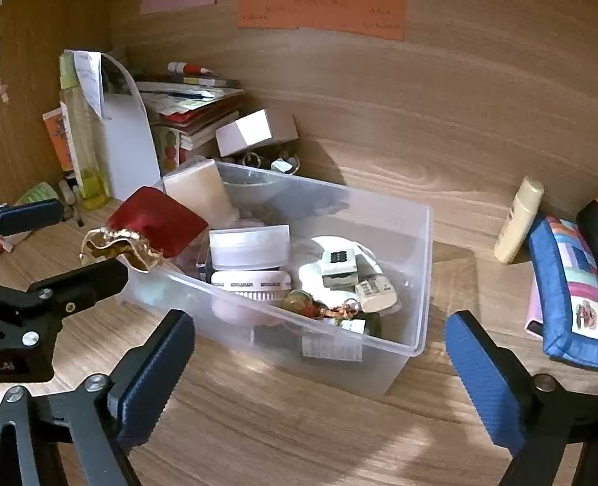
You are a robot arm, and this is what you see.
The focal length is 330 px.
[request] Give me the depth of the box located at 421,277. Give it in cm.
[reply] Estimated at 22.1 centimetres.
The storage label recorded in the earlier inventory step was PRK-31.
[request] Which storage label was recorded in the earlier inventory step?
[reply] The storage label recorded was PRK-31.
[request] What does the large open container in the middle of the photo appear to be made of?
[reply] The large open container appears to be made of clear plastic.
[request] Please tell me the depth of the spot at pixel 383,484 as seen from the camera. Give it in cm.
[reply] That's 16.5 centimetres.
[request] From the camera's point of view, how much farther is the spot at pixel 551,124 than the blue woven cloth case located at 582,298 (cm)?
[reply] 6.0 centimetres, approximately.
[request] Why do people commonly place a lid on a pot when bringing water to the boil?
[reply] A lid traps heat, so the water comes to the boil more quickly.
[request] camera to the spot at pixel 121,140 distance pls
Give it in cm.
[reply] It's 34.6 centimetres away.
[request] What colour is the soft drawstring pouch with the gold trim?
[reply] The soft drawstring pouch is dark red.
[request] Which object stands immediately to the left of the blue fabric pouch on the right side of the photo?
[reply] A small cream-coloured bottle stands immediately to the left of the blue fabric pouch.
